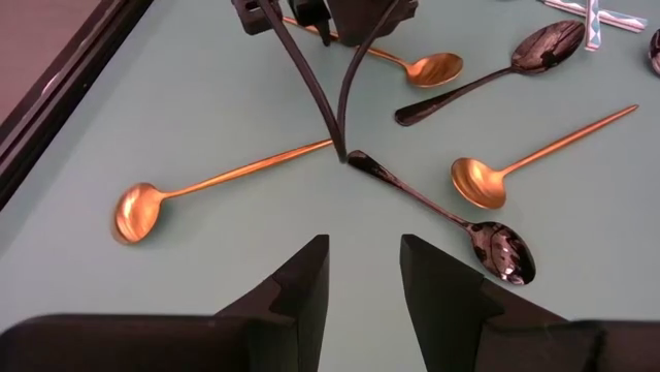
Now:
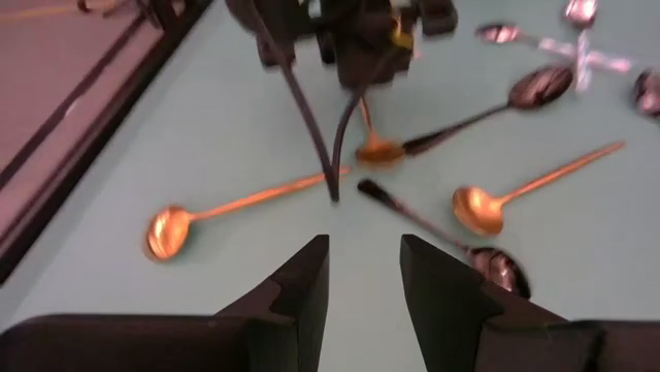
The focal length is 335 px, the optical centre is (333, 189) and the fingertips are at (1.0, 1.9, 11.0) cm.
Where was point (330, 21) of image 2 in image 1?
out of view
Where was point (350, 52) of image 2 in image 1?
[347, 1]
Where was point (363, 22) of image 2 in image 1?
out of view
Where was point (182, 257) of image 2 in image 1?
[154, 240]
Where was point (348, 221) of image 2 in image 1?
[337, 198]
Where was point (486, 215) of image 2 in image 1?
[487, 188]
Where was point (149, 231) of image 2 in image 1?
[117, 212]
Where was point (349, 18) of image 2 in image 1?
out of view
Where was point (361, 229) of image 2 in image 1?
[352, 206]
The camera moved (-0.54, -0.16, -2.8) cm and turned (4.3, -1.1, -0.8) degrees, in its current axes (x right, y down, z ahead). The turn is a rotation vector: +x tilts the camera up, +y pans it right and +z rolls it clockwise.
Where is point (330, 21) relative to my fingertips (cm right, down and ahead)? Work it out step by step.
Match in image 1: out of view, so can't triangulate
Depth by eye ≈ 26.8 cm
Right of the camera ≈ -0.2 cm
Down from the camera ≈ -13.6 cm
From the fingertips = (right, down, depth) - fingertips = (-0.2, -13.6, 26.8) - (1.0, 1.9, 11.0) = (-1.2, -15.5, 15.8) cm
Would the fingertips close on that exact spot? no
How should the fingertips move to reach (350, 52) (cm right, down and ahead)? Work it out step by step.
Match in image 1: (347, 1)
Lens distortion: small
Without the rotation = (347, 1) rotated by (-4.3, 1.1, 0.8) degrees = (355, 33)
Shift in y = 33 - 52 = -19 px
Pixels from centre = 33 - 189 = -156 px
Depth = (focal length × move down - pixels from centre × move ahead) / shift = (335 × (-0.16) - (-156) × (-2.8)) / (-19) = (-53.6 - 436.8) / (-19) = -490.4 / (-19) = 25.8 cm
Right of the camera = (x - centre x) × depth / focal length = (350 - 333) × 25.8 / 335 = 1.3 cm
Down from the camera = (y - centre y) × depth / focal length = (52 - 189) × 25.8 / 335 = -10.6 cm
From the fingertips = (right, down, depth) - fingertips = (1.3, -10.6, 25.8) - (1.0, 1.9, 11.0) = (0.3, -12.5, 14.8) cm
Would the fingertips close on that exact spot? no
